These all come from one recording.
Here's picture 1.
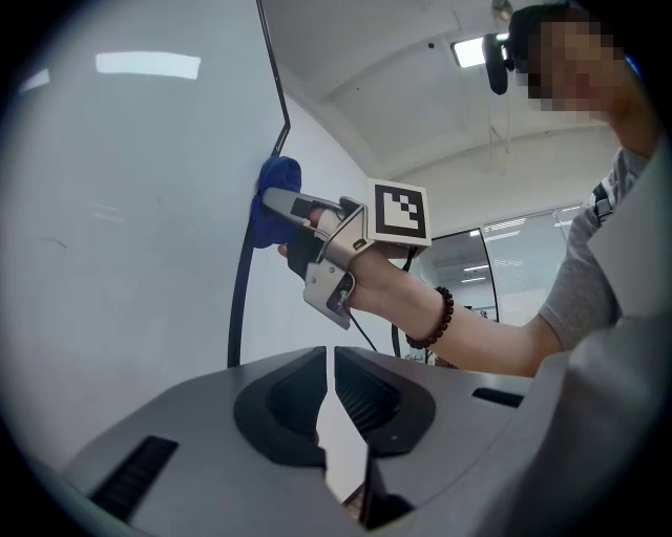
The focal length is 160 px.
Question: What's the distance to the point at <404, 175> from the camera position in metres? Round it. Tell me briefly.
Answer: Estimated at 2.16 m.

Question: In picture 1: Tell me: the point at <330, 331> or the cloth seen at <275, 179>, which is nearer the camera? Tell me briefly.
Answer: That would be the cloth seen at <275, 179>.

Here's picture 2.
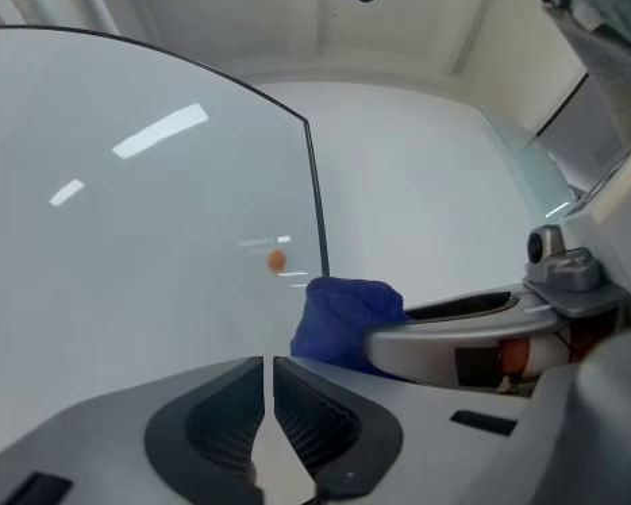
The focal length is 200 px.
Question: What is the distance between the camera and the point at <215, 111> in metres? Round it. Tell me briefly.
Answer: 0.31 m from the camera.

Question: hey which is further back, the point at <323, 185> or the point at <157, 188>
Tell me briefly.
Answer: Probably the point at <323, 185>.

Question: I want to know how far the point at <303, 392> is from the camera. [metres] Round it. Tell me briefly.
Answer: I'd estimate 0.08 m.

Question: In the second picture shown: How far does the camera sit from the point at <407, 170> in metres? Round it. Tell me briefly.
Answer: About 0.88 m from the camera.

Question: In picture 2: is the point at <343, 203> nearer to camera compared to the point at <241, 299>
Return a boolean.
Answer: False

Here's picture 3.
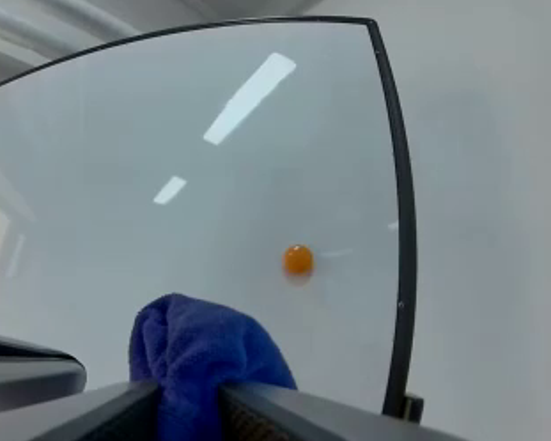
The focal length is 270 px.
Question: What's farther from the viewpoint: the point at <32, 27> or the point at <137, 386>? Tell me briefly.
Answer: My answer is the point at <32, 27>.

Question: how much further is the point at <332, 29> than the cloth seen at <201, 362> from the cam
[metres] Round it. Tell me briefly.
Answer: About 0.36 m further away.

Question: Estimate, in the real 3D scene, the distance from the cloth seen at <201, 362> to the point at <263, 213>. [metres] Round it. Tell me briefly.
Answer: My estimate is 0.23 m.

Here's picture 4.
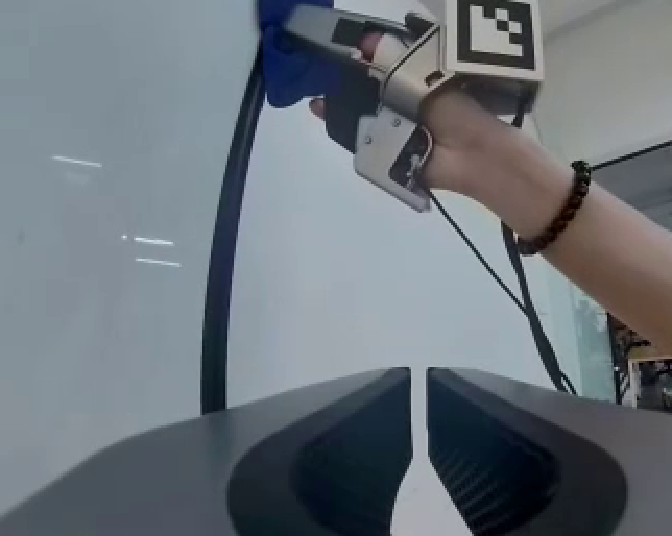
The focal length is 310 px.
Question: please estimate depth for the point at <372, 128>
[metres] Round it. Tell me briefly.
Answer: 0.19 m, roughly.

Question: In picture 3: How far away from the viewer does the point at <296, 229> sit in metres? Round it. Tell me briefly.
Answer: 0.31 m or so.

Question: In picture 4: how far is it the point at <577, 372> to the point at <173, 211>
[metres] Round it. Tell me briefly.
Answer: It comes to 1.63 m.

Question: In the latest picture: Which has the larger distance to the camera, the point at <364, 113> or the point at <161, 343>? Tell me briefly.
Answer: Looks like the point at <161, 343>.

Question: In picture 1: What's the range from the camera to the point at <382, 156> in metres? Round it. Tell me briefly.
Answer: It's roughly 1.89 m from the lens.

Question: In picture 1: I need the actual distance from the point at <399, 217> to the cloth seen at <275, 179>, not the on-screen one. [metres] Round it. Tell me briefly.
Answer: 0.15 m or so.

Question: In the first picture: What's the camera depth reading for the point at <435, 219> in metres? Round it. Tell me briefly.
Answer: Around 1.94 m.

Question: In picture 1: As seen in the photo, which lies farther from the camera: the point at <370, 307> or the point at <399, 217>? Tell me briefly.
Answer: The point at <370, 307> is further.

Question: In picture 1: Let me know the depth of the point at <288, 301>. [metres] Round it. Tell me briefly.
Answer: 0.50 m from the camera.

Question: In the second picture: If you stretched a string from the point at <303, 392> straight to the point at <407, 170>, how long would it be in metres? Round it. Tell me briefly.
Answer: Somewhere around 1.01 m.

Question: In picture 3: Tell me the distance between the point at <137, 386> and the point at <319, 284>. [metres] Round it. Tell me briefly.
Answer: My estimate is 0.23 m.

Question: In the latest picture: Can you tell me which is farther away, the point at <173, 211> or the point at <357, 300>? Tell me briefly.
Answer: The point at <357, 300> is the farther one.

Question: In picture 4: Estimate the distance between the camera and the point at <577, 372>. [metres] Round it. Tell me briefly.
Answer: 1.18 m from the camera.

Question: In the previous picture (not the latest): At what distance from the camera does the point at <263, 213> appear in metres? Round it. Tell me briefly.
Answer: The point at <263, 213> sits about 0.32 m away.

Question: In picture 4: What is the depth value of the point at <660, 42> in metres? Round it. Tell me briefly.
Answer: 0.98 m or so.

